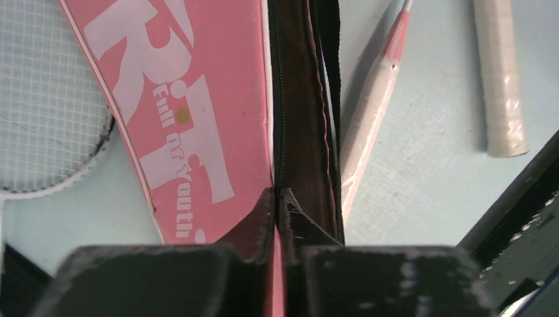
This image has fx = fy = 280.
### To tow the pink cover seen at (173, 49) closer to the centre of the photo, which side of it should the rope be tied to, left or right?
right

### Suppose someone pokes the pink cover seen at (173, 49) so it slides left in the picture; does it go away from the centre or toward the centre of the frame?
away from the centre

